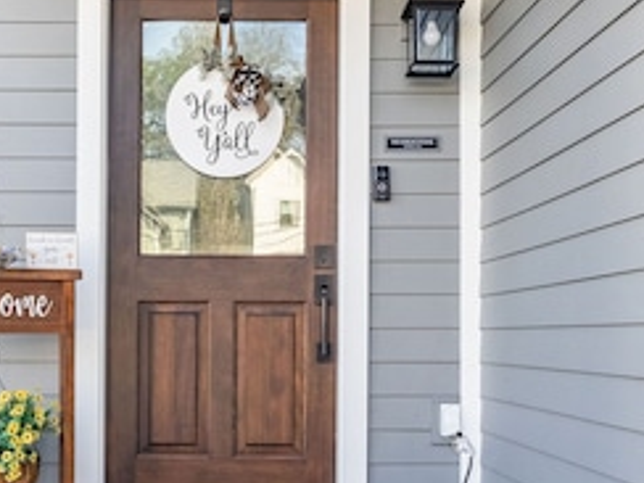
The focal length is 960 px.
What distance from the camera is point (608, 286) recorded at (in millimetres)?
2303

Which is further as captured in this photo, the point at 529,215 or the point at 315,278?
the point at 315,278

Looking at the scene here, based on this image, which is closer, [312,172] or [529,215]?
[529,215]

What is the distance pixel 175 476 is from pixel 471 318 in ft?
3.87

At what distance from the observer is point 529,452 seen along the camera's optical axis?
286 cm

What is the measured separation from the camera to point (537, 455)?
2790 mm

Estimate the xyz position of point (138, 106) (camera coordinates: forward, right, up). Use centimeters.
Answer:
(344, -66, 48)

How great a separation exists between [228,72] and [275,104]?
20 cm

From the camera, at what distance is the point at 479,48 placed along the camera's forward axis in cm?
346

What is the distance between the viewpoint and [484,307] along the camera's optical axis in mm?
3368

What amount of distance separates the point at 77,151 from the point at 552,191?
5.22ft

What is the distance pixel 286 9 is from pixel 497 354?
143cm

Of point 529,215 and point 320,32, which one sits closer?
point 529,215

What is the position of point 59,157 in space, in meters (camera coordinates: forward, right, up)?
(3.30, -0.92, 0.30)

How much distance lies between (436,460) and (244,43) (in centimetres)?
163

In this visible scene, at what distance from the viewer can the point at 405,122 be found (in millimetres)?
3446

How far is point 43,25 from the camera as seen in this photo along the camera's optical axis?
3.32 metres

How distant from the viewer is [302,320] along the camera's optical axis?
344cm

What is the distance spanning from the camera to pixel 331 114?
11.5 feet

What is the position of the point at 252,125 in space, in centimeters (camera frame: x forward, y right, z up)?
(347, -26, 41)

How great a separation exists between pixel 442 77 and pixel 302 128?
0.51 m
